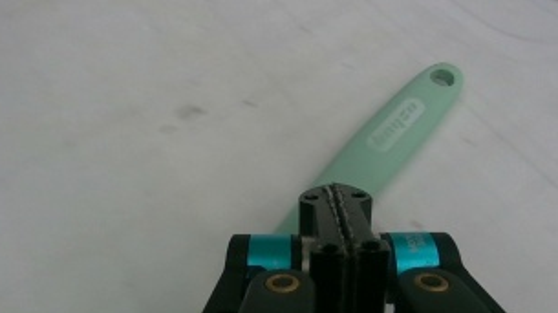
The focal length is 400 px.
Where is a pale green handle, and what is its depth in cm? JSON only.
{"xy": [377, 151], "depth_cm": 12.2}
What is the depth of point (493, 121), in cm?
12.8
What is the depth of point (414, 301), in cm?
6.6
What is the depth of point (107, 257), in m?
0.114
